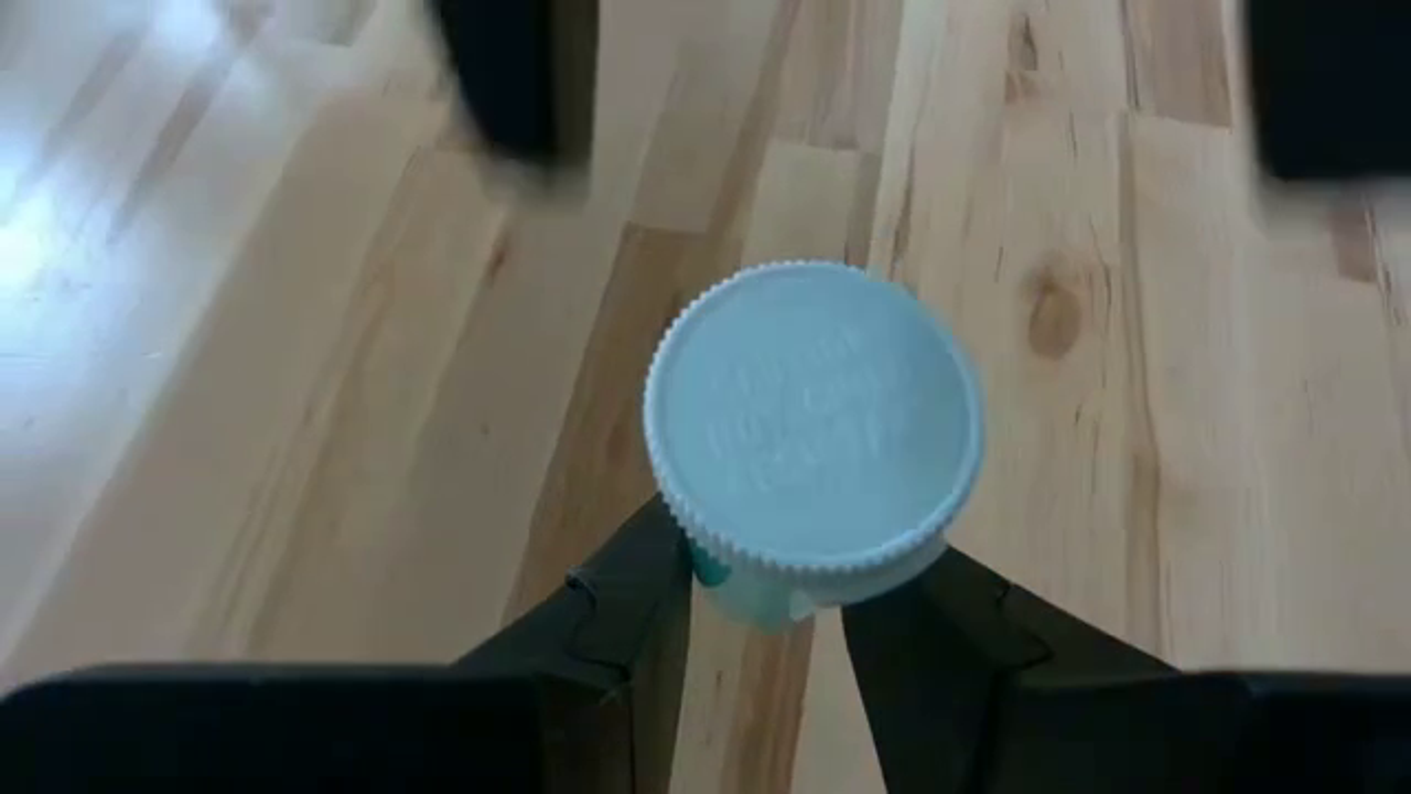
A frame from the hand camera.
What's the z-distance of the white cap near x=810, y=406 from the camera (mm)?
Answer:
approximately 60 mm
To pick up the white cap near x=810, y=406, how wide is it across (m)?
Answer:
approximately 0.03 m
